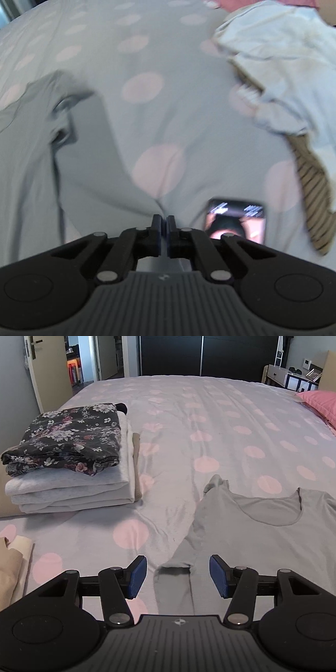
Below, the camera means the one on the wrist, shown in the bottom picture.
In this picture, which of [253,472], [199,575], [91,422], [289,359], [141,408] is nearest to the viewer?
[199,575]

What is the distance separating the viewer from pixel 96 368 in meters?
2.789

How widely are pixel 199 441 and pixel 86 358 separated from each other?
3.375 meters

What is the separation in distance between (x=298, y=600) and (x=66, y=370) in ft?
9.353

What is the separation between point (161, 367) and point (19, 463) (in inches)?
91.30

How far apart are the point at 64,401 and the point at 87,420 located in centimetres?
219.9

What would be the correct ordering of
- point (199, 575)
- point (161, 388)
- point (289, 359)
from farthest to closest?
point (289, 359) > point (161, 388) > point (199, 575)

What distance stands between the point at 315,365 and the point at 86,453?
2.352 meters

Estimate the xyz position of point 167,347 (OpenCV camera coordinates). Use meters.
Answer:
(-0.035, -1.814, 1.824)

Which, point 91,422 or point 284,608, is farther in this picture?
point 91,422

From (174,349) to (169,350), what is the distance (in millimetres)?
59

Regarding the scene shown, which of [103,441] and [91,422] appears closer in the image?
[103,441]

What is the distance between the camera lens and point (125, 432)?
47.9 cm

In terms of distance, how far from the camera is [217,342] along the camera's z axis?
1735mm

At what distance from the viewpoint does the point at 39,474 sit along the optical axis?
1.094 ft

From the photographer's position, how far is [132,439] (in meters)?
0.533

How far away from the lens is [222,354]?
1839 millimetres

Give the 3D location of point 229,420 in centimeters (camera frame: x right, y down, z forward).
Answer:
(24.6, -34.2, 75.3)

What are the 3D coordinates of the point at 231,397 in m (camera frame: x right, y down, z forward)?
(0.339, -0.589, 0.970)

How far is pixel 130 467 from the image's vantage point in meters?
0.446

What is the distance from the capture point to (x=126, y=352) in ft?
5.966

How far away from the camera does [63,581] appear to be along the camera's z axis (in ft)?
0.281

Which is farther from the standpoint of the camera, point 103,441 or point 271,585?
point 103,441
